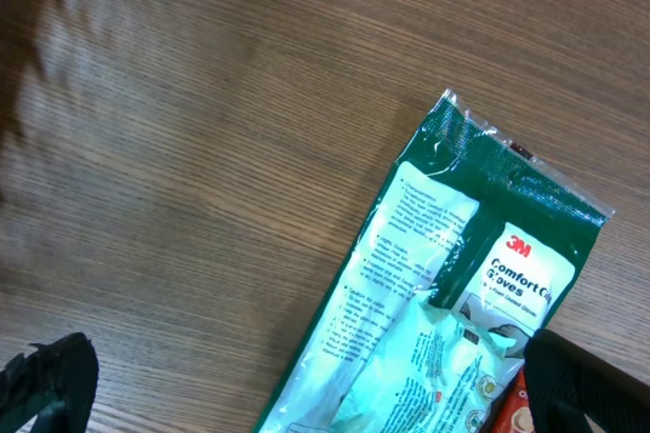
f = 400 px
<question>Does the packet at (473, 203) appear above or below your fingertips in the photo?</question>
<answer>above</answer>
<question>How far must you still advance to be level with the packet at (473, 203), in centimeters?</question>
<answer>14</answer>
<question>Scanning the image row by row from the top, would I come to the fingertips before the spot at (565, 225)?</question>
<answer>no</answer>
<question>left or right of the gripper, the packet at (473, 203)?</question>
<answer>right</answer>
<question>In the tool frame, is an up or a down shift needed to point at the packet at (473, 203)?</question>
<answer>down</answer>
